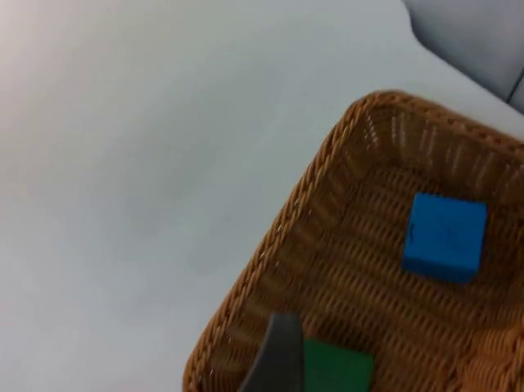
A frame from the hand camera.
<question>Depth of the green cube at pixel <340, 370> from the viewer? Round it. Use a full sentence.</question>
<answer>The distance between the camera and the green cube at pixel <340, 370> comes out to 34 cm.</answer>
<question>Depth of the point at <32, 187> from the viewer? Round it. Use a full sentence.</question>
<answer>The distance between the camera and the point at <32, 187> comes out to 51 cm.</answer>
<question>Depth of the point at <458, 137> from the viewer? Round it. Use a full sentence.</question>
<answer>The distance between the camera and the point at <458, 137> comes out to 38 cm.</answer>
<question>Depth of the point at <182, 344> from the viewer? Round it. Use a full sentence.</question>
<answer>The distance between the camera and the point at <182, 344> comes out to 43 cm.</answer>
